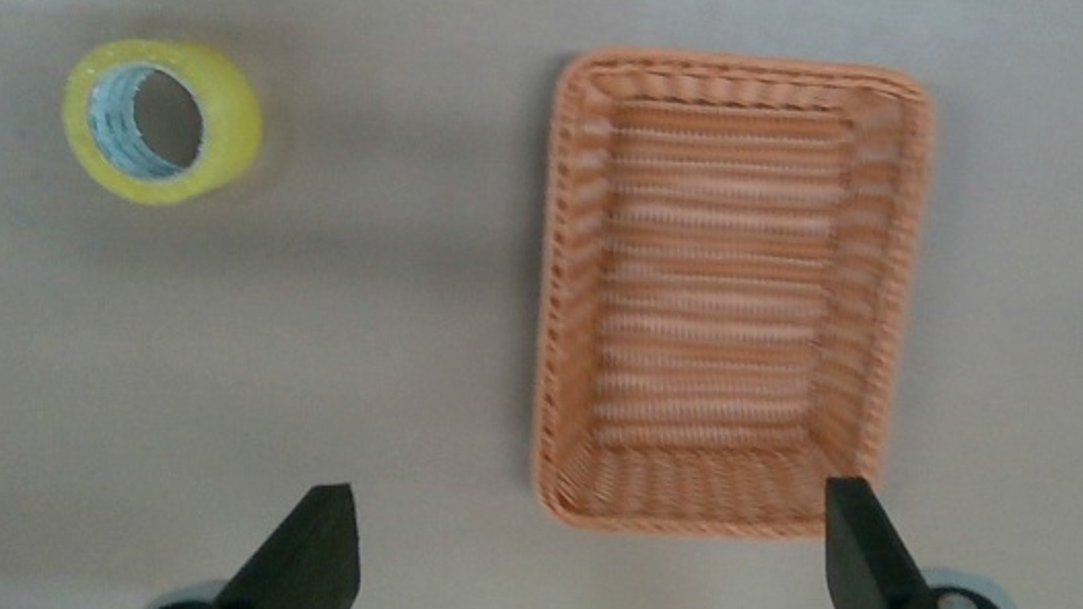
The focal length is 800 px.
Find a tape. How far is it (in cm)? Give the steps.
Pixel: (101, 130)
Edges: (161, 42), (161, 204)
Apparent size = 204 − 42 = 162 px
Physical size ≈ 10.8 cm
Distance = focal length × physical size / apparent size = 800 × 10.8 / 162 = 53.3 cm
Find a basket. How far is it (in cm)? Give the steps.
Pixel: (738, 196)
Edges: (712, 533), (747, 57)
Apparent size = √((747 − 712)² + (533 − 57)²) = 477 px
Physical size ≈ 33.9 cm
Distance = focal length × physical size / apparent size = 800 × 33.9 / 477 = 56.9 cm
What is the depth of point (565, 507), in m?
0.572
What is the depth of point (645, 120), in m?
0.564
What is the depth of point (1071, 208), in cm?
59.2
